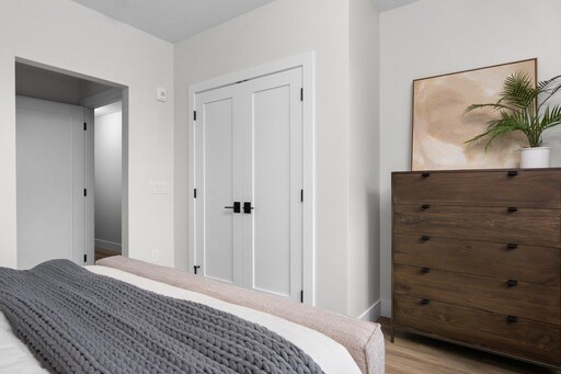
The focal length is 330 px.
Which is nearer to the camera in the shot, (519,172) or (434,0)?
(519,172)

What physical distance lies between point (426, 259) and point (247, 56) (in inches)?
85.9

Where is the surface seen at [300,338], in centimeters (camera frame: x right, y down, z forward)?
(5, 44, 97)

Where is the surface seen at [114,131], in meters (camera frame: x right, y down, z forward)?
(-2.96, -0.99, 5.65)

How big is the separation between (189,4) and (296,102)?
4.21ft

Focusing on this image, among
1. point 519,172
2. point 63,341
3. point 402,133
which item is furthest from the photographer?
point 402,133

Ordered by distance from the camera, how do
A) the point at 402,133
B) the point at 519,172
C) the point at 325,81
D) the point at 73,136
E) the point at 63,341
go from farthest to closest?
1. the point at 73,136
2. the point at 402,133
3. the point at 325,81
4. the point at 519,172
5. the point at 63,341

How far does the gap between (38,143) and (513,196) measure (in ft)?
14.8

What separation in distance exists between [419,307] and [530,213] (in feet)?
3.01

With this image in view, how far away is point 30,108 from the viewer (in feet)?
11.6

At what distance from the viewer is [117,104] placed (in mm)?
5212

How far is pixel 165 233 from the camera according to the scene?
344 centimetres

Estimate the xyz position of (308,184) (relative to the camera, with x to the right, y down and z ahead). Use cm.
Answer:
(21, -2, 258)

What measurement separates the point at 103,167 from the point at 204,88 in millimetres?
3671

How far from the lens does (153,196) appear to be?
3326 mm

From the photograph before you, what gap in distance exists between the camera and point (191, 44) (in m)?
3.34

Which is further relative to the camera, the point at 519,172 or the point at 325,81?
the point at 325,81

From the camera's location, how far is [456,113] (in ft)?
8.80

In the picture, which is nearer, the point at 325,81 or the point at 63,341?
the point at 63,341

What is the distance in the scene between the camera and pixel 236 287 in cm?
147

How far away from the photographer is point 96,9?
2759mm

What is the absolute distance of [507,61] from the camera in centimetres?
253

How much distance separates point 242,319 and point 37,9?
113 inches
